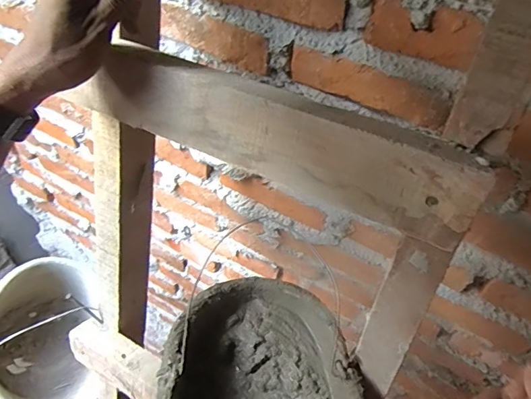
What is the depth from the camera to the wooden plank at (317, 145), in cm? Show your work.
Edges: (96, 75), (478, 207)
Real size across the view: about 34.0 cm
Size in pixels = sqrt((478 - 96)^2 + (207 - 75)^2) = 404 px
Focal length: about 430 px
Depth = focal length * real size / size in pixels = 430 * 34.0 / 404 = 36.2 cm
